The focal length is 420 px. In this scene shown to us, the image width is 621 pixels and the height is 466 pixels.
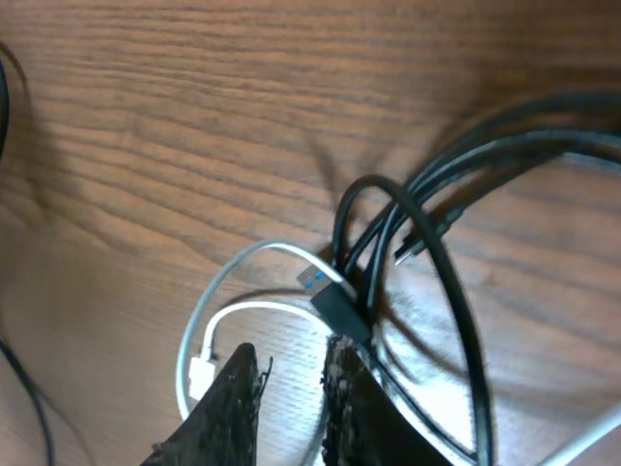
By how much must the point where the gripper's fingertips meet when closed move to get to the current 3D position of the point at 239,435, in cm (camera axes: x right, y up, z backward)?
(-0.8, -0.6, 1.1)

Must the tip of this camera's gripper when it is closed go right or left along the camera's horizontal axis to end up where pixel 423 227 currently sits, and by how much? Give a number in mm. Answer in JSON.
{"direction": "right", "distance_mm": 51}

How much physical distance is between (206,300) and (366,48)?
0.483ft

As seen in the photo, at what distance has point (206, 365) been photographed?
0.760ft

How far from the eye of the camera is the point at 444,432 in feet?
0.63

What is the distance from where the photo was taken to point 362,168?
0.18 metres

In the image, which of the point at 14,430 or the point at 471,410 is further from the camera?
the point at 14,430

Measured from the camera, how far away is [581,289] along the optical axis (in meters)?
0.16

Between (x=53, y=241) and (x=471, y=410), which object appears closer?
(x=471, y=410)

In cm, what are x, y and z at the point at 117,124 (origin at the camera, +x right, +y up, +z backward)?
(-10.8, 6.0, -22.6)

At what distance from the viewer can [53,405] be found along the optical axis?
0.29 m

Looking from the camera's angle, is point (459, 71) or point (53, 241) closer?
point (459, 71)

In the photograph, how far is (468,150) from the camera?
0.17 m

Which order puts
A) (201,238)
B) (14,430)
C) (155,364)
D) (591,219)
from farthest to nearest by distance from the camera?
(14,430), (155,364), (201,238), (591,219)

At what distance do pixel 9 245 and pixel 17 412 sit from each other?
0.443 ft

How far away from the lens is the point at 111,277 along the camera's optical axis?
0.25m

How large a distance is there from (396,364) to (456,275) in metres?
0.05

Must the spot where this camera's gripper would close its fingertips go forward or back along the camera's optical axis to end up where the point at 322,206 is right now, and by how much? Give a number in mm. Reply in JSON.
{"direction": "forward", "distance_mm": 98}

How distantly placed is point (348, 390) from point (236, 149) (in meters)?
0.15

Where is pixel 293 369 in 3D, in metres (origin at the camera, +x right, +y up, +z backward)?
(-0.009, -0.069, -0.213)

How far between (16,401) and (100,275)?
0.502ft

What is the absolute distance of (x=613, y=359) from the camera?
163 mm

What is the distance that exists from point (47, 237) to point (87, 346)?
0.250ft

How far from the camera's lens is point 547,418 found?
0.575 ft

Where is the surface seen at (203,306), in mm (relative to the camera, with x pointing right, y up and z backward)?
(-59, -40, -226)

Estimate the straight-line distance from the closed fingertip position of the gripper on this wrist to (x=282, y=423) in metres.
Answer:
0.14

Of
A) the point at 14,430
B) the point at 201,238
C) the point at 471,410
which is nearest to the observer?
the point at 471,410
